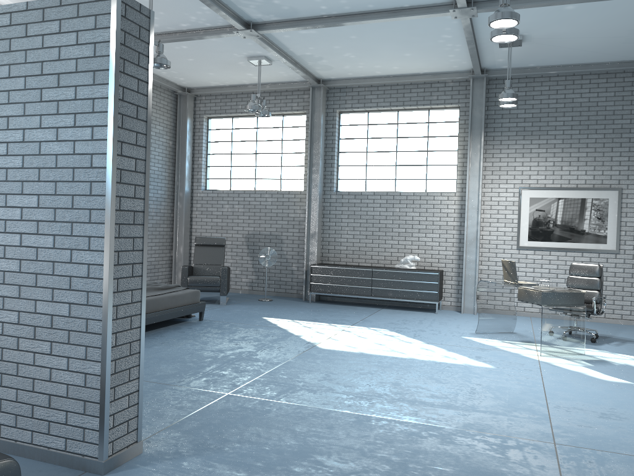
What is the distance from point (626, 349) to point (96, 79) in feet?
21.2

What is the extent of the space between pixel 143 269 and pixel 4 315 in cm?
82

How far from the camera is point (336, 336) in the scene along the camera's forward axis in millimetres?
6764

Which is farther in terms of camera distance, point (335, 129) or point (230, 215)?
point (230, 215)

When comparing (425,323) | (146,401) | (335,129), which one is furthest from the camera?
(335,129)

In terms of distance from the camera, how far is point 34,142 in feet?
9.83

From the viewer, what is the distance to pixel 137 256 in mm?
3037

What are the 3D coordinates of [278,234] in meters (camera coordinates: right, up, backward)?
(-0.74, 0.06, -10.47)

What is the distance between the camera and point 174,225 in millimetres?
10896

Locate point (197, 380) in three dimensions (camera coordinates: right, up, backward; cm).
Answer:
(-101, -120, -464)

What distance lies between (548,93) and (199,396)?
7.45 metres

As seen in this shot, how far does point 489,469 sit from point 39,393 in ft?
8.27

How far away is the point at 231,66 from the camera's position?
364 inches

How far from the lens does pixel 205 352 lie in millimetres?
5632

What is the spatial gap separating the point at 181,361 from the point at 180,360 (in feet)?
0.08

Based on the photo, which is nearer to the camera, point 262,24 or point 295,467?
point 295,467

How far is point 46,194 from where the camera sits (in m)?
2.97

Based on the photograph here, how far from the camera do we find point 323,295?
10163 mm

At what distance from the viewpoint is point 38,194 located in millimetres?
2987

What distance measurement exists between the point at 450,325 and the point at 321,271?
2649mm

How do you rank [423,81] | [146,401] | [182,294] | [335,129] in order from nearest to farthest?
1. [146,401]
2. [182,294]
3. [423,81]
4. [335,129]

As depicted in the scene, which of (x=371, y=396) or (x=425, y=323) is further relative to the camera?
(x=425, y=323)

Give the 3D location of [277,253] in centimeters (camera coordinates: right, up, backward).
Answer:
(-76, -29, -1048)
